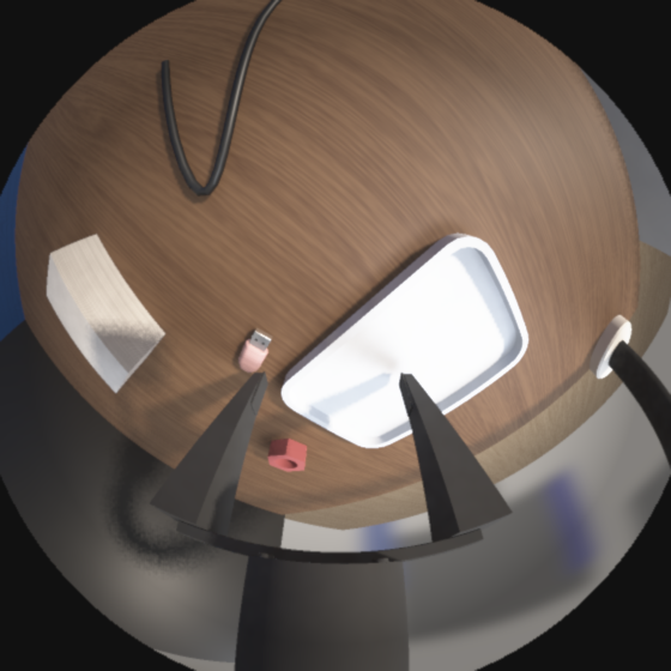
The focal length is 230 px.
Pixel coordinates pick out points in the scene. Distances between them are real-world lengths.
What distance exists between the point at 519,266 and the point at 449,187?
73 millimetres

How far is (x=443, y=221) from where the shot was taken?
103 millimetres

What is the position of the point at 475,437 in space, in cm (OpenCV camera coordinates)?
(16.9, 12.4, 21.7)

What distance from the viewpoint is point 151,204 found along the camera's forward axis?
9.5cm

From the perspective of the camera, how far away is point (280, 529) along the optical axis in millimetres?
408

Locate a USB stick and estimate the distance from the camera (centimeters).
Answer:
[254,351], 14.3 centimeters

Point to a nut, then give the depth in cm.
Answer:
(288, 452), 20.0 cm

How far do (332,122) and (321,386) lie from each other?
16.9cm

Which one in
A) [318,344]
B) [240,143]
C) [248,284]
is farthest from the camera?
[318,344]

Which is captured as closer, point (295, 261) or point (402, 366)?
point (295, 261)

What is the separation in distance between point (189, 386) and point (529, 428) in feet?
9.520

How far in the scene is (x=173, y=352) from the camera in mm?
159

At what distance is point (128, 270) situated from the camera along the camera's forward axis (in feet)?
0.388

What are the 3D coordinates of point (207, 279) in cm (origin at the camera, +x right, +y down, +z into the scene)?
(-8.1, -3.5, 12.5)

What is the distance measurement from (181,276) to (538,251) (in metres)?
0.245

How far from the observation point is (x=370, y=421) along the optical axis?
0.188 m

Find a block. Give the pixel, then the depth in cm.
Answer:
(102, 310), 9.8 cm

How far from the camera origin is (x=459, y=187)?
0.091 m

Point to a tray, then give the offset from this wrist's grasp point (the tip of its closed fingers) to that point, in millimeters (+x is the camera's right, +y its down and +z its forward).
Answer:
[416, 337], offset (54, -28, -9)

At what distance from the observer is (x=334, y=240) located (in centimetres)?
11.3

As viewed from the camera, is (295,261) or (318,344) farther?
(318,344)
